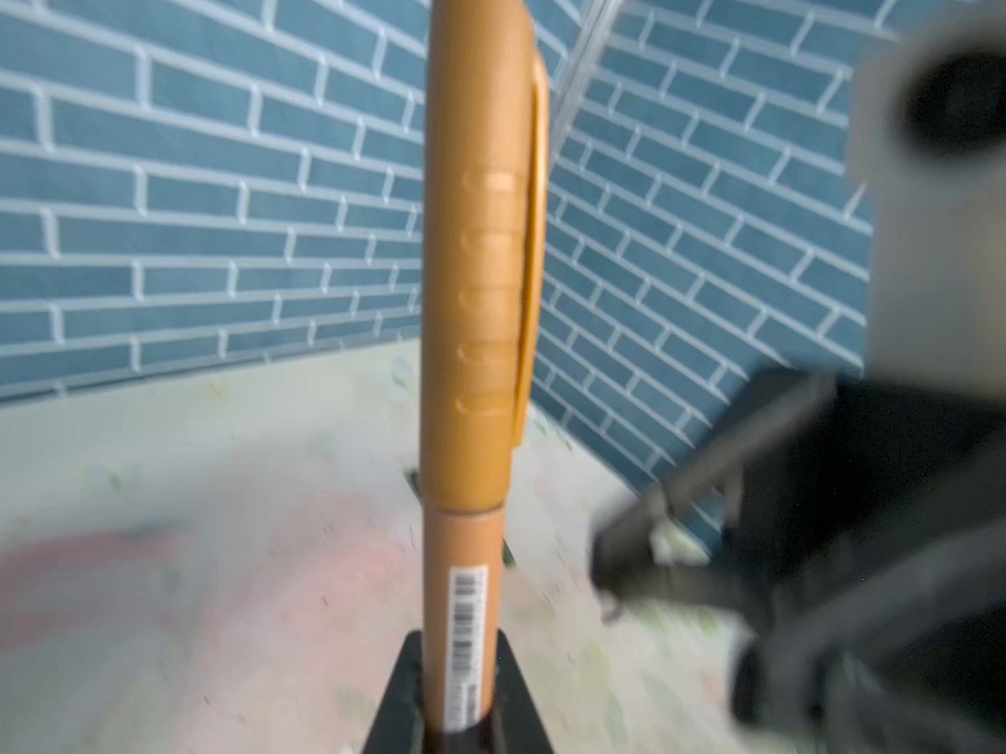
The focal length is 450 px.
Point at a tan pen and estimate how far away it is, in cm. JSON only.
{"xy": [489, 88], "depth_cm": 5.0}
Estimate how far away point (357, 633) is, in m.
0.374
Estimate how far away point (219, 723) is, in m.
0.295
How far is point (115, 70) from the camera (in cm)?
33.7
